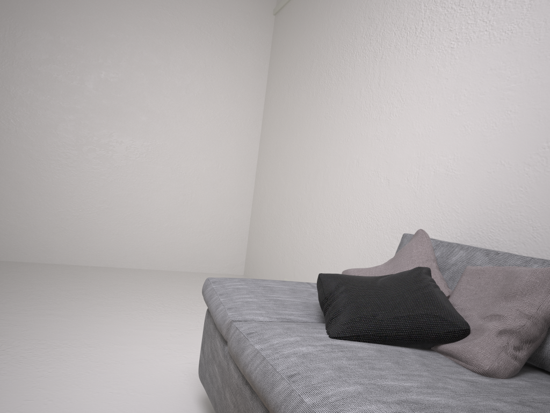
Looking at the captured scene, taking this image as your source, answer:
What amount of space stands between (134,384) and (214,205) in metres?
3.25

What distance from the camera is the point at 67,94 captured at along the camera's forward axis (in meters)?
4.58

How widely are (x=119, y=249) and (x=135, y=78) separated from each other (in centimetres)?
173

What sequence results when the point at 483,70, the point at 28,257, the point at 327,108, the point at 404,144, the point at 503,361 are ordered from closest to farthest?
the point at 503,361, the point at 483,70, the point at 404,144, the point at 327,108, the point at 28,257

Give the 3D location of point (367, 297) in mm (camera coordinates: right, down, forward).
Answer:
(224, 274, 1448)

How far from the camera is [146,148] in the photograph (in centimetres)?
487

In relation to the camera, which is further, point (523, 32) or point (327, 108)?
point (327, 108)

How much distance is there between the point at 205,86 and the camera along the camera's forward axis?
5.06 metres

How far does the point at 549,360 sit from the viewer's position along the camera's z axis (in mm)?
1290

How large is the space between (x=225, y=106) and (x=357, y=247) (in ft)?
8.94

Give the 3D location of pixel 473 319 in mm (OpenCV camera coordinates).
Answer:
(528, 330, 1396)

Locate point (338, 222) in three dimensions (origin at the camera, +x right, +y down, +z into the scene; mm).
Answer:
(313, 109, 3379)

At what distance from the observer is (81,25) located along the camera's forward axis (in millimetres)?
4594

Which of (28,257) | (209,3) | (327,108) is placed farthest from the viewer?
(209,3)

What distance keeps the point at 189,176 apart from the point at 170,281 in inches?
47.0

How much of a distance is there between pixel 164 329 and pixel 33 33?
3287 millimetres

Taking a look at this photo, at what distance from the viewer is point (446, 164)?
2.38 m

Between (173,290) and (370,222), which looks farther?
(173,290)

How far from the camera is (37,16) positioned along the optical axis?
14.6 feet

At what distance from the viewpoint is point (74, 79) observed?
4592 mm

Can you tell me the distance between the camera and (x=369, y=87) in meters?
3.17

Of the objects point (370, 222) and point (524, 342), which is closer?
point (524, 342)

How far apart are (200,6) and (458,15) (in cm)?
336
